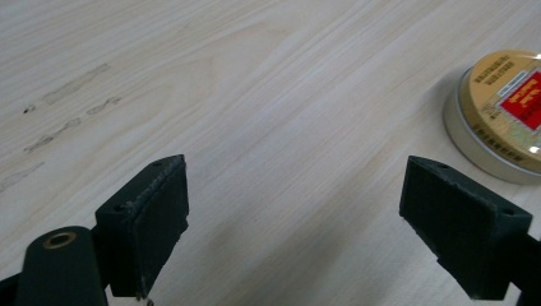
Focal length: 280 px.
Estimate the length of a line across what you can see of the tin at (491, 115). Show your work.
True size ≈ 6.5 cm
Endpoints: (491, 54), (491, 175)
Size in the image = 175 − 54 = 121 px
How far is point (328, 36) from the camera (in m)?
0.182
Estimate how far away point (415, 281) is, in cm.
12.2
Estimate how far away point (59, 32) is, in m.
0.179
